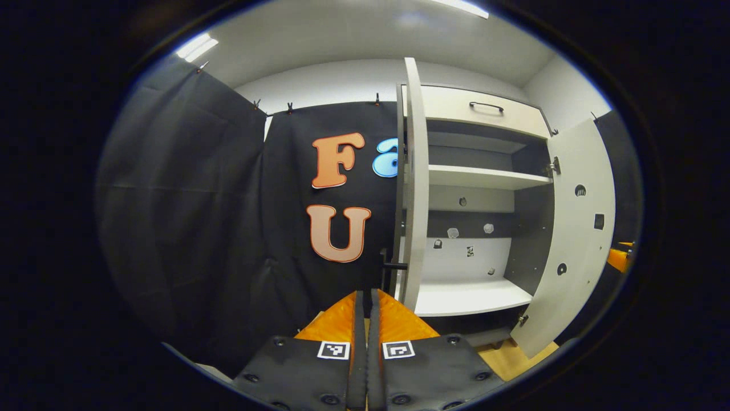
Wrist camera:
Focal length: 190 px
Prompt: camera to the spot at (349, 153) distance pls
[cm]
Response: 69.3 centimeters

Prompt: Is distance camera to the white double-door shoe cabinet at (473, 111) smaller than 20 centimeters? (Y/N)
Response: N

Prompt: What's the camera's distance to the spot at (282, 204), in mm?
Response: 749 millimeters

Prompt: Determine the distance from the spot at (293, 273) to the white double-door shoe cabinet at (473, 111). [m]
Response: 0.944 meters

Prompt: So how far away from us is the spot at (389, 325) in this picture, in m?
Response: 0.084 meters

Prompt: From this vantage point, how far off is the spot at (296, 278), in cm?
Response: 77.1 centimeters

